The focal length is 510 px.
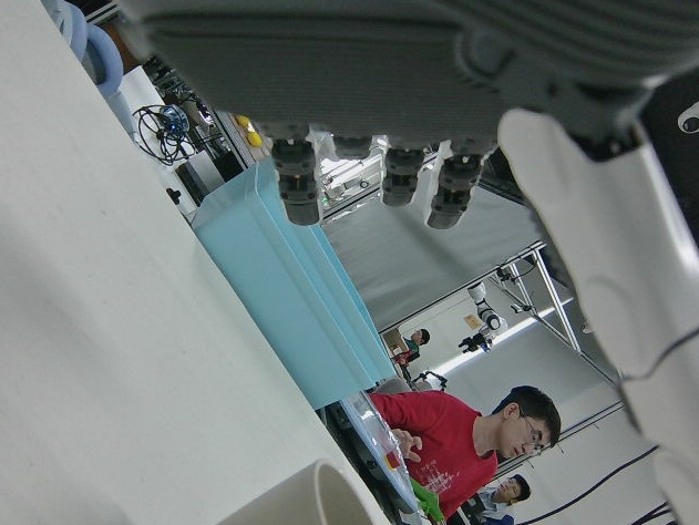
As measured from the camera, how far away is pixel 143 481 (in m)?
0.281

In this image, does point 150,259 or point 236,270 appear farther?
point 236,270

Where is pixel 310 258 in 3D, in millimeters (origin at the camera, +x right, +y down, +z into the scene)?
(-48, -5, 633)

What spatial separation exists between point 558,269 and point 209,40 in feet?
0.216

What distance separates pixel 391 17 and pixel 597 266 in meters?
0.046

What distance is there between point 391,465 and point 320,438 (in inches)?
12.45

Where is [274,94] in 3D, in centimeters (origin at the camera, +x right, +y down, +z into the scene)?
(-1.3, -2.8, 8.6)

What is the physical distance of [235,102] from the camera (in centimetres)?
8.9

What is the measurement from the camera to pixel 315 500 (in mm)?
192

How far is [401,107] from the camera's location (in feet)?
0.287

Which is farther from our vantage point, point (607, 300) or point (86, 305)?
point (86, 305)

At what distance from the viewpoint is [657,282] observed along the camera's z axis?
7.0 cm

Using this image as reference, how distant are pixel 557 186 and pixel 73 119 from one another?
0.471m

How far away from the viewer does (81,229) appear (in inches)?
14.11

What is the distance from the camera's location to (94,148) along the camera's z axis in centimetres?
45.4

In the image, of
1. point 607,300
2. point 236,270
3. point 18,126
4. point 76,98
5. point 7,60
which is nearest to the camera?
point 607,300

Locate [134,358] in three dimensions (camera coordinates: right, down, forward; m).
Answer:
(-0.141, 0.063, 0.337)

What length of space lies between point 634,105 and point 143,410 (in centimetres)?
31.8

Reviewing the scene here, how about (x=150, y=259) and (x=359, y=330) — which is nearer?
(x=150, y=259)

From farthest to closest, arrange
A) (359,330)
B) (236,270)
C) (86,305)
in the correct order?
(359,330) > (236,270) > (86,305)

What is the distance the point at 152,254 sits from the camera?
0.451 metres

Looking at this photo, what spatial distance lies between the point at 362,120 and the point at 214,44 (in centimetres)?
2.8

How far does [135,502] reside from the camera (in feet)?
0.873
